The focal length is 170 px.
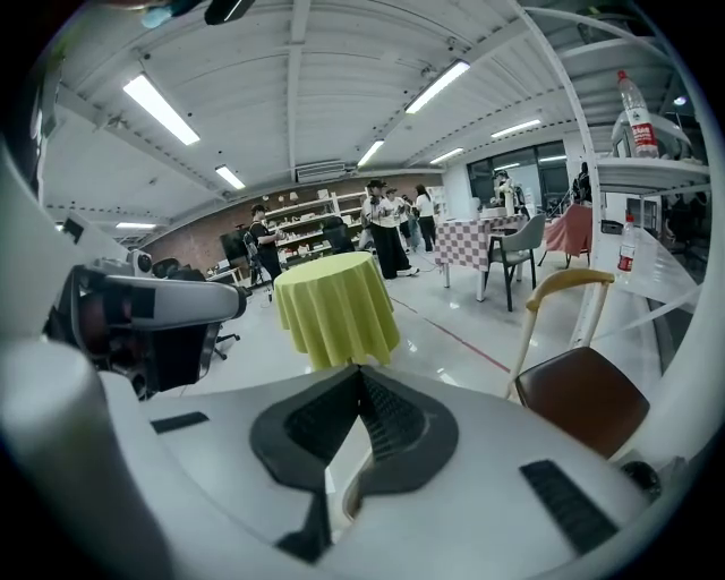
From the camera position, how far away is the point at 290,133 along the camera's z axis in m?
2.10

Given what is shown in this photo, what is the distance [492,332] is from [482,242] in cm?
73.4

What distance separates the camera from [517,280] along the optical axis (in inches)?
63.60

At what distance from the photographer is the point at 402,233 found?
159.80 inches

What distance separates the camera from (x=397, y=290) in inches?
88.52

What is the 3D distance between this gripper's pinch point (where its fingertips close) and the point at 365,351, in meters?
0.86

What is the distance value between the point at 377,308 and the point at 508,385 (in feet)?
2.76

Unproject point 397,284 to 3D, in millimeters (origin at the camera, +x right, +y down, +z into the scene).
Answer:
(507, 31, 2418)

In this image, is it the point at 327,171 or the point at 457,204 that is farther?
the point at 457,204

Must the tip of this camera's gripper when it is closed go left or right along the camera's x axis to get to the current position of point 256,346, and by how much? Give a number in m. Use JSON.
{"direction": "left", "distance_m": 1.144}

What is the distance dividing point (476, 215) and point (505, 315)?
0.89 m

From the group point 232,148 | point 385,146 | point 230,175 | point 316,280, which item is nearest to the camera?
point 316,280

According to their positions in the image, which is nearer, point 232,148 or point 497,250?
point 497,250

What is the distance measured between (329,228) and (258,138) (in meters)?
2.09

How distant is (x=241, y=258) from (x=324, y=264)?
4658 millimetres

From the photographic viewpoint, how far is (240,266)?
4425 millimetres

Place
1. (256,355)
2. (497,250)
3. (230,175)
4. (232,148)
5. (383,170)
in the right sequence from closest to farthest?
(497,250)
(256,355)
(232,148)
(230,175)
(383,170)

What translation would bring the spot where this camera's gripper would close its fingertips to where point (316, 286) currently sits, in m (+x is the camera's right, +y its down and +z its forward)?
(-0.196, -0.038, 0.648)

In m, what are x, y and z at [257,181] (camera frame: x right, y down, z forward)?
(-2.721, -2.642, 3.681)

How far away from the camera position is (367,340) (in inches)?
35.37

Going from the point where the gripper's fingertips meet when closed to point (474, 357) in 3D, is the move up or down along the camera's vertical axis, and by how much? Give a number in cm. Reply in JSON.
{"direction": "down", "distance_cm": 42.5}

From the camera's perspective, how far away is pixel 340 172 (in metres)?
4.26

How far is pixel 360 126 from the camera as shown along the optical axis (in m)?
2.65

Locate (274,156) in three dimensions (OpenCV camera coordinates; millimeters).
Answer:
(-1850, -2678, 2913)

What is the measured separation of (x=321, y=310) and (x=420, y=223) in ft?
11.74

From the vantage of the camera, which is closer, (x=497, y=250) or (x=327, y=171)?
(x=497, y=250)

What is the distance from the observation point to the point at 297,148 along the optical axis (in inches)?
114.66
